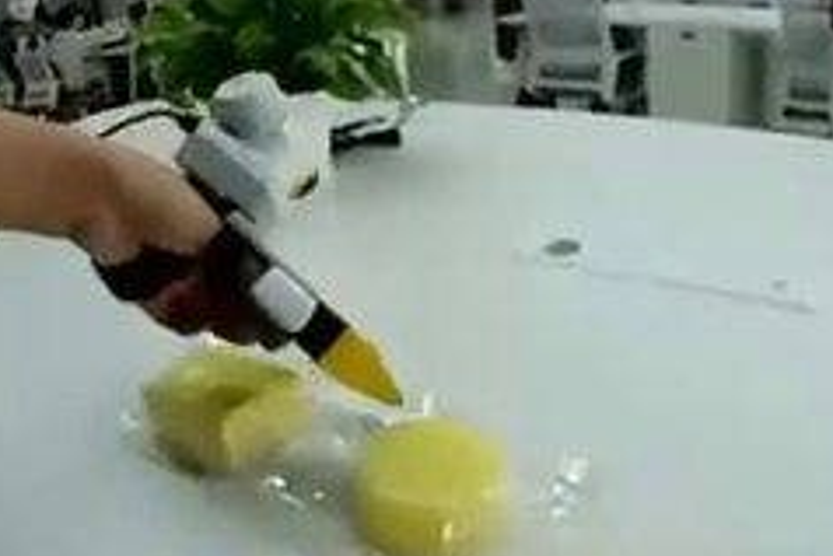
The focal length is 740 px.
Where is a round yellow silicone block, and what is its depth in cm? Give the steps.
Location: (428, 477)
Opposite edges: (355, 491), (509, 491)
Apparent span = 509 − 355 = 154 px
True span ≈ 7.7 cm
Depth = focal length × true span ÷ apparent span = 740 × 7.7 ÷ 154 = 37.0 cm
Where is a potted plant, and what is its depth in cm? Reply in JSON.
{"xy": [306, 22], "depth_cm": 85.3}
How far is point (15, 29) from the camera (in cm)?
474.1
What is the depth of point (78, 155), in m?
0.346
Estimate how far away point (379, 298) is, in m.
0.638
